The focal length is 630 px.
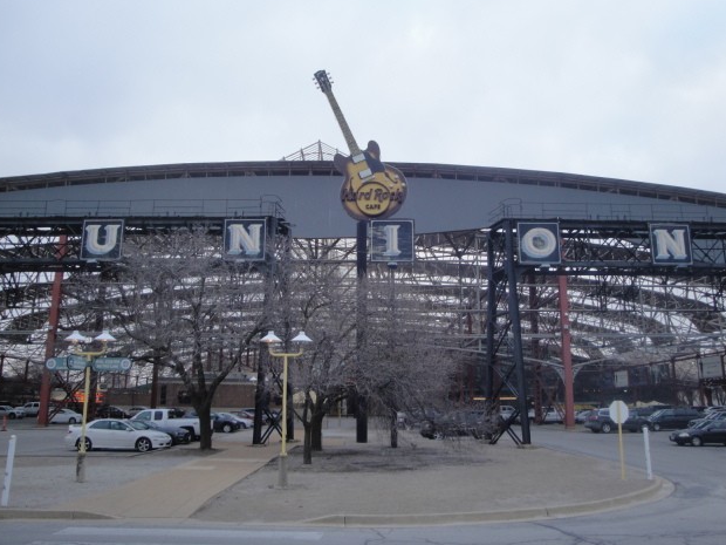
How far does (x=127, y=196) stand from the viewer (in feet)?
152

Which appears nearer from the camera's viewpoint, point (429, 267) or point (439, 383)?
point (439, 383)

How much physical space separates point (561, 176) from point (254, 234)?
2753cm

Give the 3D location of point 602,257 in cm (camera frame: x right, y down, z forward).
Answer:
(1394, -89, 3677)

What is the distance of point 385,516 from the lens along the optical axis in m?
11.1

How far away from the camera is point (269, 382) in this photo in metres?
21.8

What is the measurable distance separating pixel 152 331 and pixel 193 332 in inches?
62.4

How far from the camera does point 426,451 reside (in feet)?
81.1

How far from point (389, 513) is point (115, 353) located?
16.5 m

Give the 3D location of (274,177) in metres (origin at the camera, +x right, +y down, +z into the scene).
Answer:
(-6.37, -6.83, 45.35)

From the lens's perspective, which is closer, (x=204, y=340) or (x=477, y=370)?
(x=204, y=340)

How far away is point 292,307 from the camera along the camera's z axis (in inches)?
860

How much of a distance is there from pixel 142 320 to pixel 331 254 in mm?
22933

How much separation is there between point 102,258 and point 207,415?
390 inches

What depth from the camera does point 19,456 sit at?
21.8 metres

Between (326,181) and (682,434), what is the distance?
88.9 feet

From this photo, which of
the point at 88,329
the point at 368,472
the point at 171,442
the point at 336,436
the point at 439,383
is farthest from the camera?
the point at 88,329

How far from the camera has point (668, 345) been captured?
48.7m

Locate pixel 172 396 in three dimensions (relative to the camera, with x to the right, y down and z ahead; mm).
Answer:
(-21561, 14064, 71241)

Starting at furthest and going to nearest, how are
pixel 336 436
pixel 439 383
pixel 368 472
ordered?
pixel 336 436 > pixel 439 383 > pixel 368 472

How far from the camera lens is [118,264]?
99.3 ft

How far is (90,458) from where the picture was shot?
21.4m

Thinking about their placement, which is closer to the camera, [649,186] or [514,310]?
[514,310]
